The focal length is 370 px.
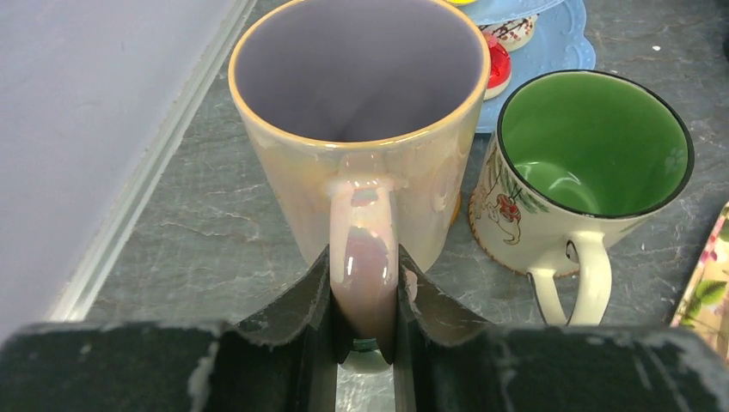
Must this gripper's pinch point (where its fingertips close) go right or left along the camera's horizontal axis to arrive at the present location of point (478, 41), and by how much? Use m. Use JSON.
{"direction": "right", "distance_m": 0.038}

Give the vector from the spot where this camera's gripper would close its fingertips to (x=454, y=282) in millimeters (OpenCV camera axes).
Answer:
(68, 41, 145)

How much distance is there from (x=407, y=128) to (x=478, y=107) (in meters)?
0.062

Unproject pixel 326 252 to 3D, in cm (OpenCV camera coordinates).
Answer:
(-1.5, 1.5, 12.4)

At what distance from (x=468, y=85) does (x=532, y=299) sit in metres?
0.209

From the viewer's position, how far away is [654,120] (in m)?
0.215

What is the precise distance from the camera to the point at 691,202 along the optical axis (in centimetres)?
30.1

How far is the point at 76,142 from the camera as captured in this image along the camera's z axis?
14.28 inches

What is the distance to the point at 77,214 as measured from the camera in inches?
14.77

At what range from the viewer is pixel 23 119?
31.6 centimetres

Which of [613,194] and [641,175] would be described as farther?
[613,194]

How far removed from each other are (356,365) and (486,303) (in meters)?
0.195

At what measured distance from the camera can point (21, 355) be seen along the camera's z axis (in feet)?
0.109

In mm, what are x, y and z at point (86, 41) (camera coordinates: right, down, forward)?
(-274, -160, 355)

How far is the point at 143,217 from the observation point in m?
0.352

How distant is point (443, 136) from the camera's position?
10.5 cm

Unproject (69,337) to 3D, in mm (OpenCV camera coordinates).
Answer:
(-28, 12, 34)

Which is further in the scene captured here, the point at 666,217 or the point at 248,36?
the point at 666,217

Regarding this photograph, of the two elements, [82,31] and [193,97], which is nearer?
[82,31]

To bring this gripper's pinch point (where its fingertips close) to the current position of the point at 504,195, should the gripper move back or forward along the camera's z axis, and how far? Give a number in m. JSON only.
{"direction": "forward", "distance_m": 0.072}

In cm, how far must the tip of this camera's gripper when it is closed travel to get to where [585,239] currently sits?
12.5

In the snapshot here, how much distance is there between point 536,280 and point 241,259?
236 millimetres

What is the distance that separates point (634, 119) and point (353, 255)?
0.714 ft

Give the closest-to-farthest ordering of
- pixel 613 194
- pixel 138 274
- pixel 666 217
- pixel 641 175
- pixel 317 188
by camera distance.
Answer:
pixel 317 188
pixel 641 175
pixel 613 194
pixel 666 217
pixel 138 274

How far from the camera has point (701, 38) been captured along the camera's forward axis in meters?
0.374

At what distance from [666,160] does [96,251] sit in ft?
1.514

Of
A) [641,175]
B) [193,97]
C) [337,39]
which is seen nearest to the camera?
[337,39]
